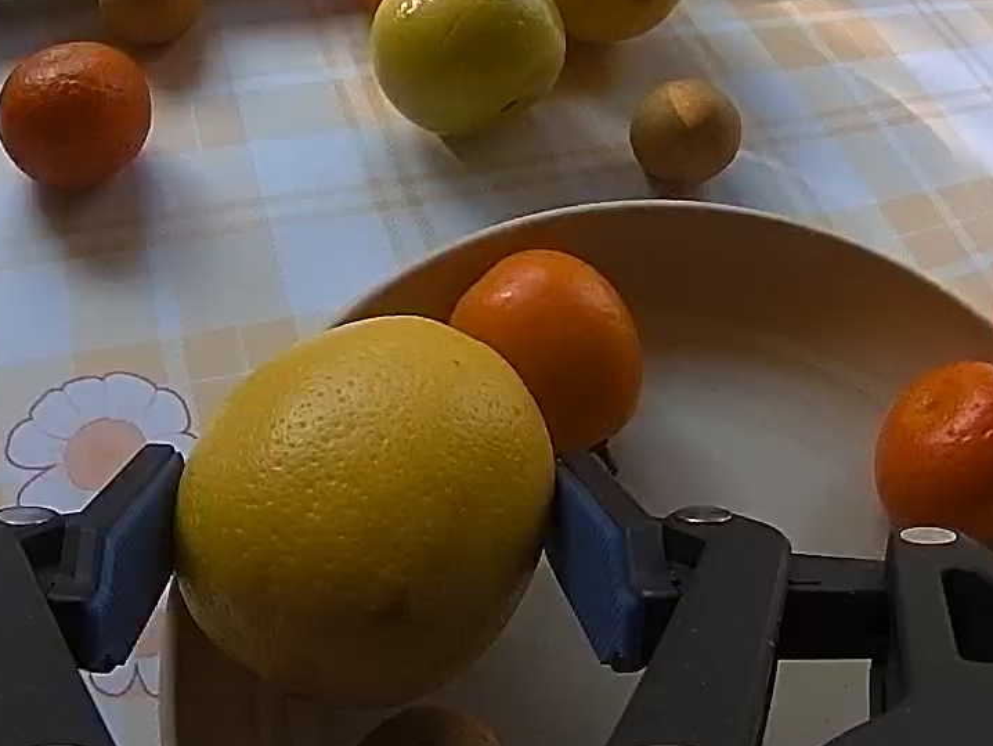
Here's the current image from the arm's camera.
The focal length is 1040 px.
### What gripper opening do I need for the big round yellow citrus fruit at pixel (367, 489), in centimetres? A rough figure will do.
Roughly 5 centimetres.

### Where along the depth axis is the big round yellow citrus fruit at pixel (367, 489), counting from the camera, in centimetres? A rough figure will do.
12 centimetres from the camera.

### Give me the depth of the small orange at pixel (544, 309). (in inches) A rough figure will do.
I'd estimate 7 inches.

